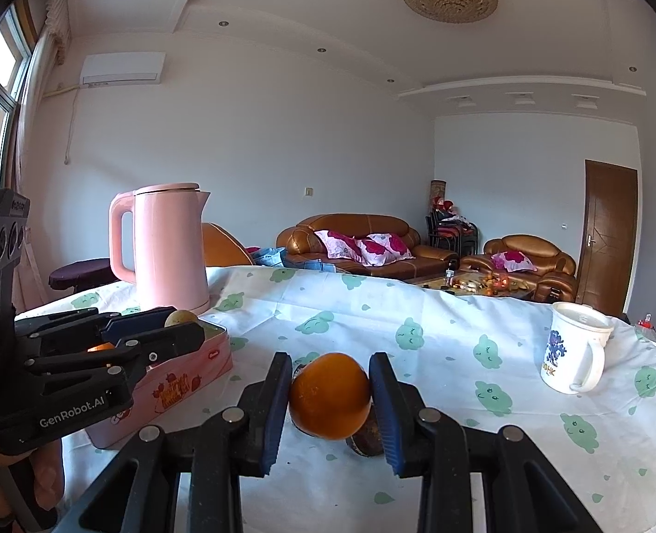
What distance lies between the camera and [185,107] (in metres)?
2.094

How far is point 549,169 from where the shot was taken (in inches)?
116.52

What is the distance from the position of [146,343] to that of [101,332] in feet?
0.157

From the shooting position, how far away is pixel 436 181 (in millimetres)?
4489

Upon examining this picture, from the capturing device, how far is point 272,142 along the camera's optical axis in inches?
107.26

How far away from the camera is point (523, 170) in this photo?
3277mm

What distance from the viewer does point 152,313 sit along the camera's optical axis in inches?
6.29

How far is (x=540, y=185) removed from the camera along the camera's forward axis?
10.203ft

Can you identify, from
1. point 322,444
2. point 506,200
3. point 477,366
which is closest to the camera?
point 322,444

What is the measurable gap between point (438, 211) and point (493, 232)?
36.56 inches

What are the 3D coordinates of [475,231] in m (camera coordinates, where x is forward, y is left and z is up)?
(3.863, -2.211, 0.554)

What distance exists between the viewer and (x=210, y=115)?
2.262 metres

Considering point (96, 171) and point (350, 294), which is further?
point (96, 171)

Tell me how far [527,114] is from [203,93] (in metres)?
4.310

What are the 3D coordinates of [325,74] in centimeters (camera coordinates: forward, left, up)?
(291.8, 2.9, 237.1)

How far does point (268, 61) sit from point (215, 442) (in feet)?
11.091

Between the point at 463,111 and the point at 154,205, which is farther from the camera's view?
the point at 463,111
